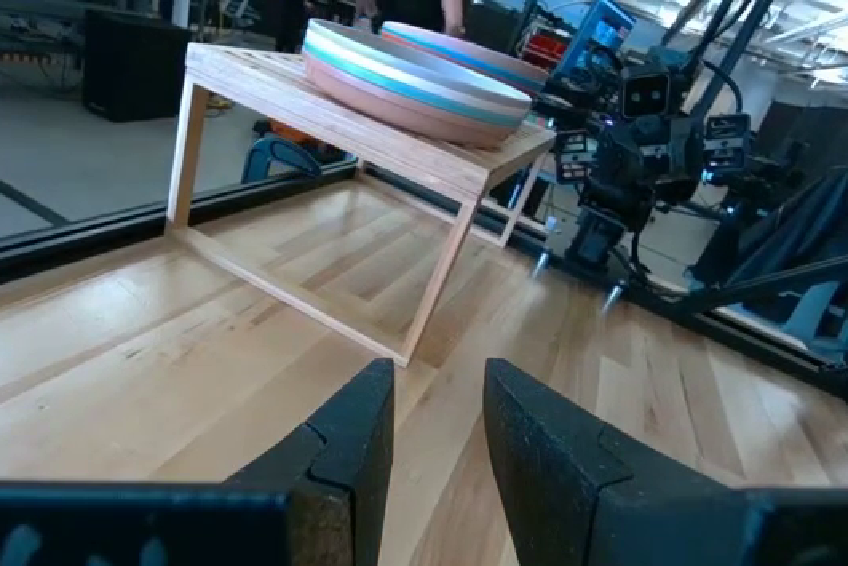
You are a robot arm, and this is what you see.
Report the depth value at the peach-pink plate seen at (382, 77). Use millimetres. approximately 336 mm
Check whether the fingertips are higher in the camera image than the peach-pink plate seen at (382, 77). no
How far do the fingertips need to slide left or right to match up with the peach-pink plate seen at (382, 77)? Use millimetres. 21 mm to the left
